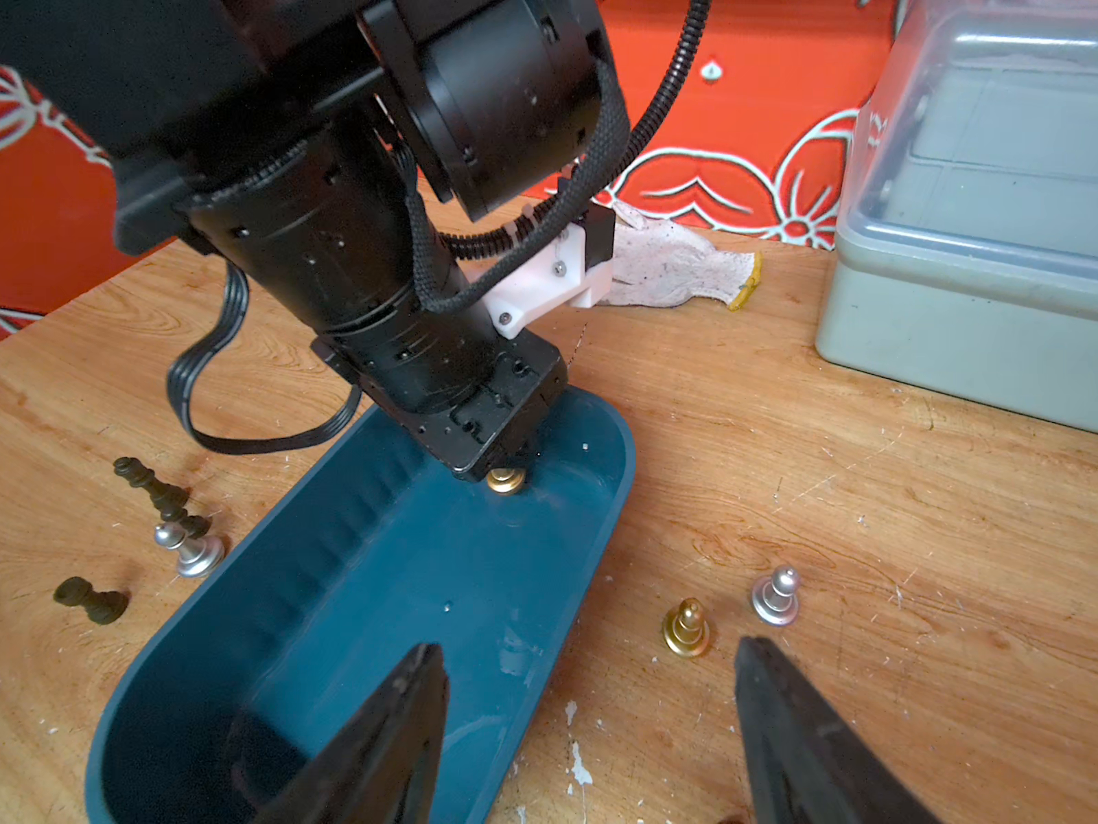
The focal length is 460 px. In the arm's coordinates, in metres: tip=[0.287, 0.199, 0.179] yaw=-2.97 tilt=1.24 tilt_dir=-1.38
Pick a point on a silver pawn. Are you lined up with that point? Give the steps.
Silver pawn: pixel (776, 588)
Going straight down, the gripper lands at: (610, 786)
Error right in the image: about 0.086 m
Error up in the image: about 0.071 m
Image right, in the arm's axes = (cos(yaw), sin(yaw)) = (cos(-2.97), sin(-2.97)) = (-0.985, -0.171)
Image up, in the arm's axes = (-sin(yaw), cos(yaw)) = (0.171, -0.985)
Move = error right * image right + error up * image up = 0.086 * (-0.985, -0.171) + 0.071 * (0.171, -0.985) = (-0.073, -0.085) m
Goal = tip + move = (0.287, 0.199) + (-0.073, -0.085) = (0.214, 0.114) m
Length of the move = sqrt((-0.073)^2 + (-0.085)^2) = 0.112 m
Lined up (within 0.02 m)? 0.112 >= 0.02, so no
